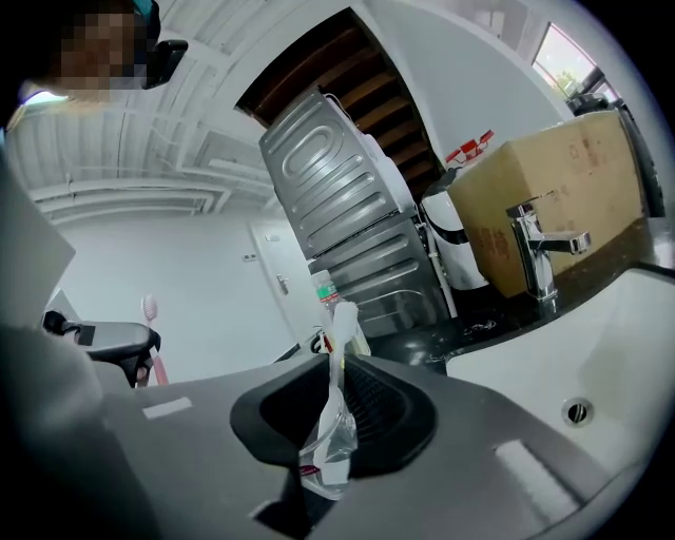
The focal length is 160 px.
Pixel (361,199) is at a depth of 57.8 cm.
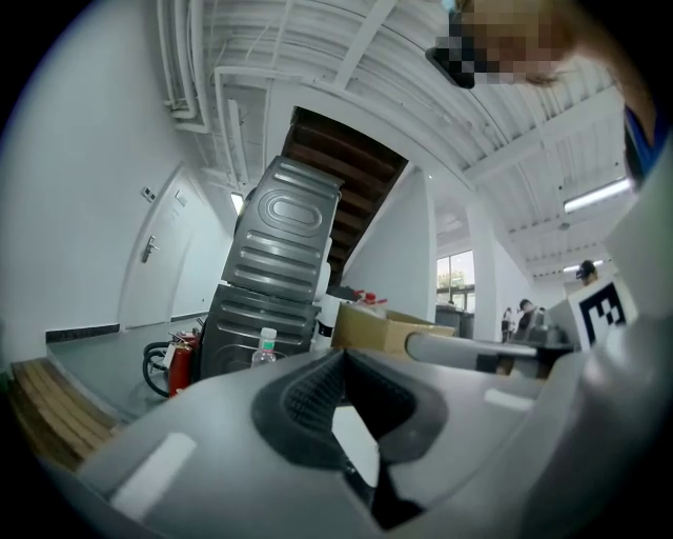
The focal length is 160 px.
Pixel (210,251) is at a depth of 272.0 cm.
